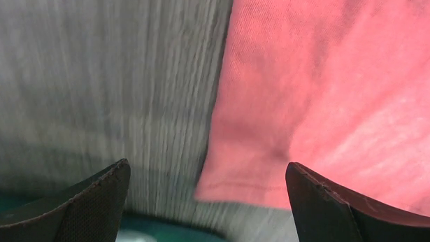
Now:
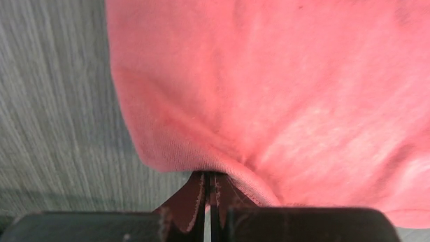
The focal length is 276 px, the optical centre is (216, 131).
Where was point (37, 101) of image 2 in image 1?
[127, 62]
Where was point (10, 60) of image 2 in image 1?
[116, 18]
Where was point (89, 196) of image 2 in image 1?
[146, 169]
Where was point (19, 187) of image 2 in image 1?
[84, 153]
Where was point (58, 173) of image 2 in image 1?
[125, 140]
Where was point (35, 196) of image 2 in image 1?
[96, 164]
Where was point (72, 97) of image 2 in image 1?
[161, 60]
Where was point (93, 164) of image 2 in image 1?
[160, 133]
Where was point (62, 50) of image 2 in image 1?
[166, 10]
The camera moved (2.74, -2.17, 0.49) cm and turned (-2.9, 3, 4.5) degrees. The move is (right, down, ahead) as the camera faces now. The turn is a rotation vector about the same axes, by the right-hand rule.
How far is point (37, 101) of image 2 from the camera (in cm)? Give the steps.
In image 1: (127, 62)
Lens distortion: small
With the camera's turn undone = (127, 62) rotated by (2.9, -3, -4.5) degrees = (104, 54)
Shift in x = 104 - 37 = 67 px
Pixels from centre = 104 - 216 = -112 px
Depth = (focal length · move right - pixels from centre · move ahead) / shift = (276 · 2.74 - (-112) · 0.49) / 67 = (756.24 - (-54.88)) / 67 = 811.12 / 67 = 12.1 cm
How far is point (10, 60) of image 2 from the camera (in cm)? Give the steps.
In image 1: (116, 18)
Lens distortion: small
With the camera's turn undone = (116, 18) rotated by (2.9, -3, -4.5) degrees = (87, 8)
Shift in x = 87 - 10 = 77 px
Pixels from centre = 87 - 216 = -129 px
Depth = (focal length · move right - pixels from centre · move ahead) / shift = (276 · 2.74 - (-129) · 0.49) / 77 = (756.24 - (-63.21)) / 77 = 819.45 / 77 = 10.6 cm
